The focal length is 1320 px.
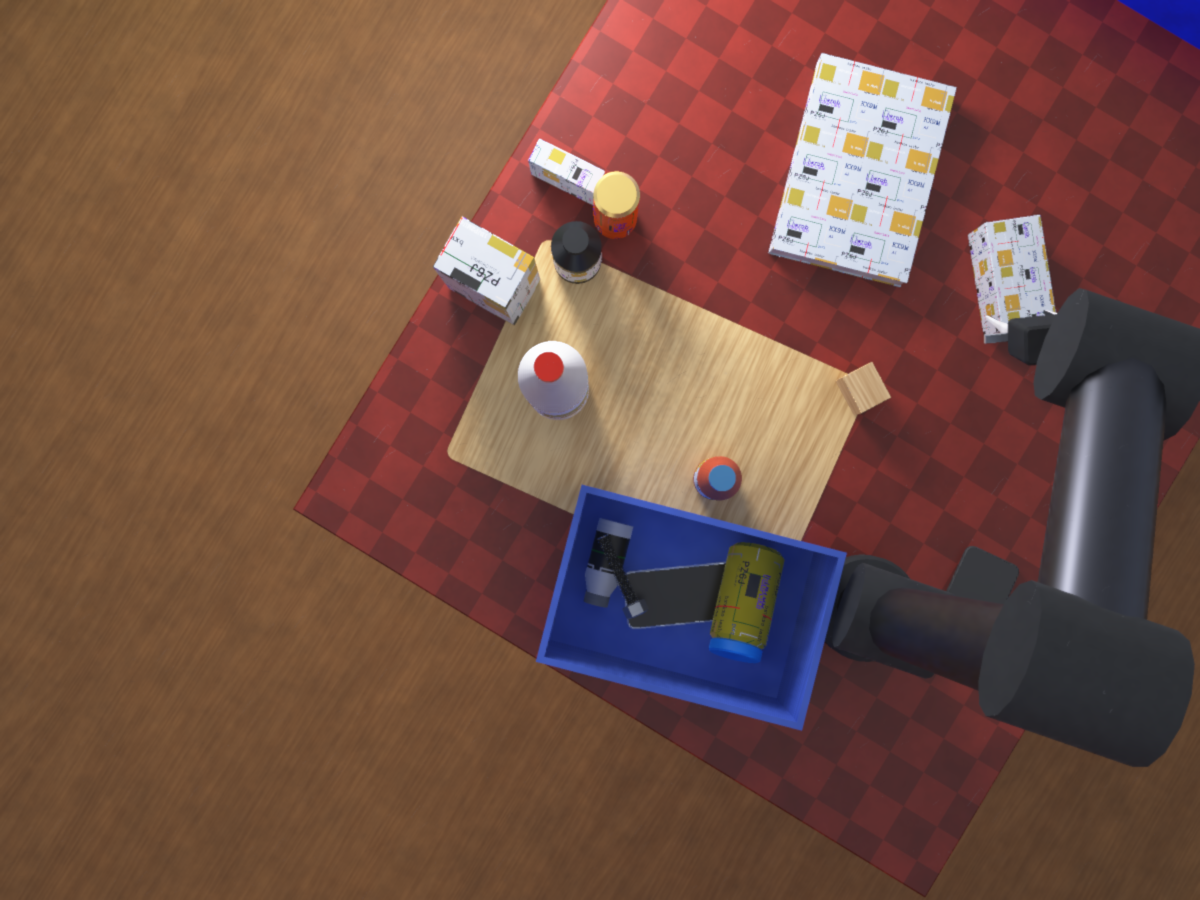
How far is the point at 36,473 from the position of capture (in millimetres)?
2453

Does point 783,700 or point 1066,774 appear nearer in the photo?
point 783,700

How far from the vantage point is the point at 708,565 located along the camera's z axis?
160.8 centimetres

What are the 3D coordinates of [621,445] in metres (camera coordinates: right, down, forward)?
(0.026, -0.006, 1.623)

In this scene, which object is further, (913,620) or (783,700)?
(783,700)

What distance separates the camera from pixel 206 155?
2.47 meters

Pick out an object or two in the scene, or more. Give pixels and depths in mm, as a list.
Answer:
- box (1011, 270): 1556 mm
- jar (746, 602): 1531 mm

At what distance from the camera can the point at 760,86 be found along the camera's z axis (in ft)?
5.37

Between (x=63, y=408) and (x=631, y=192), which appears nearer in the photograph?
(x=631, y=192)

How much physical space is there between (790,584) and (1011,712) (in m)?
0.75

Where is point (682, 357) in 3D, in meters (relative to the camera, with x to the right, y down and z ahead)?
(0.101, -0.114, 1.627)

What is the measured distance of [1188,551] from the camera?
8.032 feet

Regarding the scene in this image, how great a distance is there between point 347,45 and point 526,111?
35.8 cm

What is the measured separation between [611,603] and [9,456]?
1402 mm

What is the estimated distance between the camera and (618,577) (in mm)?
1561

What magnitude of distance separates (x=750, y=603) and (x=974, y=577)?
0.964 ft

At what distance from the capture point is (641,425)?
1624 millimetres

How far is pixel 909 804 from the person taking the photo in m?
1.61
